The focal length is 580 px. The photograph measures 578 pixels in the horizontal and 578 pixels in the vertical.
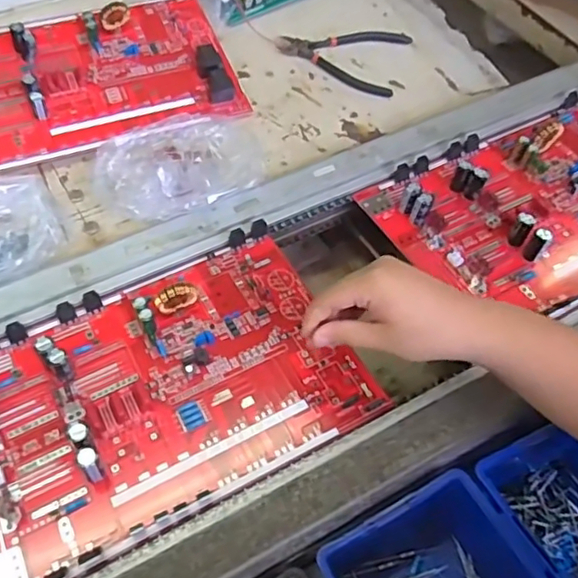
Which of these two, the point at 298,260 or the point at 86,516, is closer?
the point at 86,516

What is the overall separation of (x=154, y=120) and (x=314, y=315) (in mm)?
325

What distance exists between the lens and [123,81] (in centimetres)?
63.3

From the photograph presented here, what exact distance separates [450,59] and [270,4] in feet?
0.789

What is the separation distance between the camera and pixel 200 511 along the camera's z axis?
410mm

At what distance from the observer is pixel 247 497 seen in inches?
16.10

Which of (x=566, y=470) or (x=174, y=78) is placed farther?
(x=174, y=78)

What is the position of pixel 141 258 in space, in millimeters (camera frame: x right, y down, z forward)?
(-134, -28, 517)

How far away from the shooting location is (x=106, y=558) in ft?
1.267

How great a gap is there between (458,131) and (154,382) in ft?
1.364

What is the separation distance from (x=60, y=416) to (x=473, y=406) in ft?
1.031

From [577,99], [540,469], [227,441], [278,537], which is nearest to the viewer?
[278,537]

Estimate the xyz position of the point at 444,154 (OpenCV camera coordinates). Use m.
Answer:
(0.161, -0.142, 0.629)

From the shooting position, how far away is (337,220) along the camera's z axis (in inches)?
24.32

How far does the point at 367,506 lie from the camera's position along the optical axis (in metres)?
0.409

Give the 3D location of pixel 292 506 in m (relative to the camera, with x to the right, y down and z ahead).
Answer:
(0.001, 0.146, 0.402)

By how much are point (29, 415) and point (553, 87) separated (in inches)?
26.00

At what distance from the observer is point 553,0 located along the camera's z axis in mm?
817

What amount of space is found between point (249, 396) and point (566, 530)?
0.817 ft

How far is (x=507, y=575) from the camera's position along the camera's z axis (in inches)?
17.07

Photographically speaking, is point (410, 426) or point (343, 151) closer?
point (410, 426)

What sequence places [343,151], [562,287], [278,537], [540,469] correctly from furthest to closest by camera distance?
[343,151] → [562,287] → [540,469] → [278,537]

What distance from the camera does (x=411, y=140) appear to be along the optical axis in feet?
2.076
